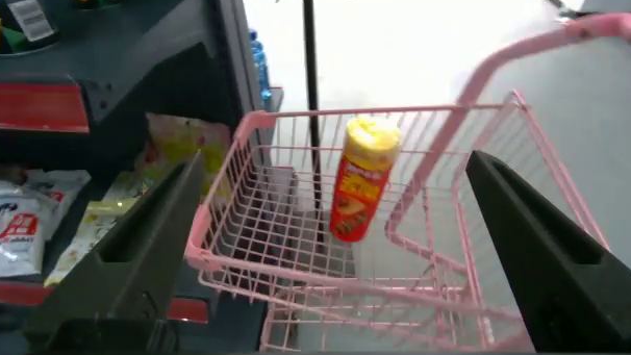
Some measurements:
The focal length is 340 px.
[request] What distance separates the leaning chips can at 356,191 from the camera? Answer in a sentence.
[reply] Seen from the camera, the leaning chips can at 356,191 lies at a depth of 46.9 centimeters.
[request] Which lies at the greater depth: the spot at pixel 489,214 or the spot at pixel 287,43? Answer in a sentence.
[reply] Depth comparison of the spot at pixel 489,214 and the spot at pixel 287,43: the farther is the spot at pixel 287,43.
[request] How far back from the lens is the spot at pixel 21,8? Answer in a sentence.
[reply] The depth of the spot at pixel 21,8 is 28.7 centimeters.
